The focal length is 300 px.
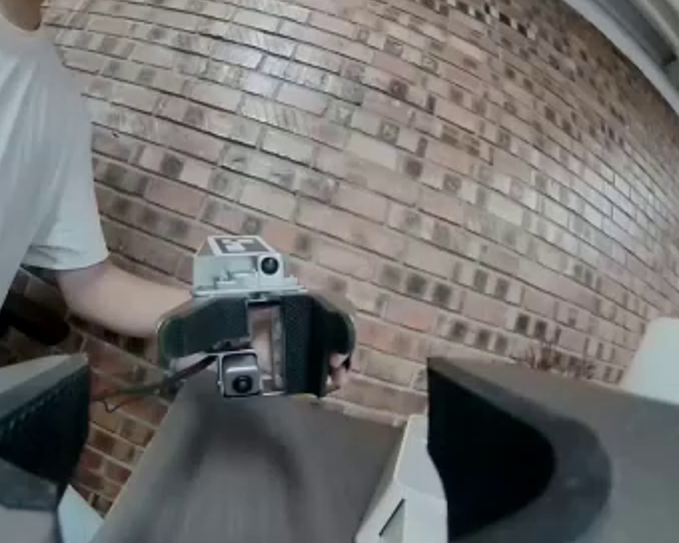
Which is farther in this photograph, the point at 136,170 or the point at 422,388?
the point at 422,388

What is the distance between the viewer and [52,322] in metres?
0.36

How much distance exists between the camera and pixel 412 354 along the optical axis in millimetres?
676

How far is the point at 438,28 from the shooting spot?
0.70 meters

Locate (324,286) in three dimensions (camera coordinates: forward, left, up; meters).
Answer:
(0.616, 0.029, -0.030)

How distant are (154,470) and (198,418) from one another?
5.27 inches

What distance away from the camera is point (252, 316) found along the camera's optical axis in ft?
0.83

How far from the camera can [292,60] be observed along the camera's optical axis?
585 millimetres

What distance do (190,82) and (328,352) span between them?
2.094 ft

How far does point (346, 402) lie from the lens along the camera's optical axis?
2.096 feet

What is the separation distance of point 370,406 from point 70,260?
622 millimetres

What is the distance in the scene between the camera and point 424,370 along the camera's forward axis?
68.5 cm

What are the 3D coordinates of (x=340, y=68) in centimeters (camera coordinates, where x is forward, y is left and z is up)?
(61.7, -2.6, 46.7)

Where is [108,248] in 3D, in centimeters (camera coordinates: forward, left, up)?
(49.0, 45.9, 3.2)

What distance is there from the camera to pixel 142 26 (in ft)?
1.56

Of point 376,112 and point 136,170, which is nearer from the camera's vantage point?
point 136,170

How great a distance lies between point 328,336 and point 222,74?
62.8cm

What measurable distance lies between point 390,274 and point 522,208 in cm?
41.7

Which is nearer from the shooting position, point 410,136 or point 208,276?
point 208,276

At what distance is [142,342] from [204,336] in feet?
1.43

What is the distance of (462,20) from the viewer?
2.381ft
